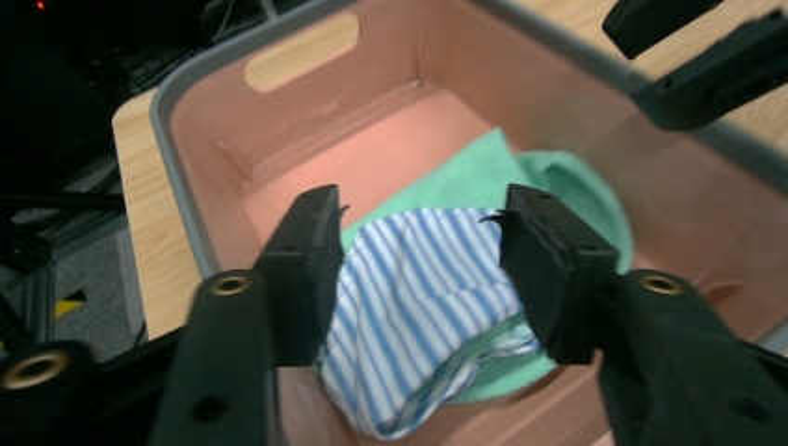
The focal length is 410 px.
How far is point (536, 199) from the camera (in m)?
0.10
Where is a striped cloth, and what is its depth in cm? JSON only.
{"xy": [424, 292], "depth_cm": 18.4}
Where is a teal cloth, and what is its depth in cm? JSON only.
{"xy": [469, 181], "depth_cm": 22.7}
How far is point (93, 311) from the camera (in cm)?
110.4
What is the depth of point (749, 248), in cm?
15.4
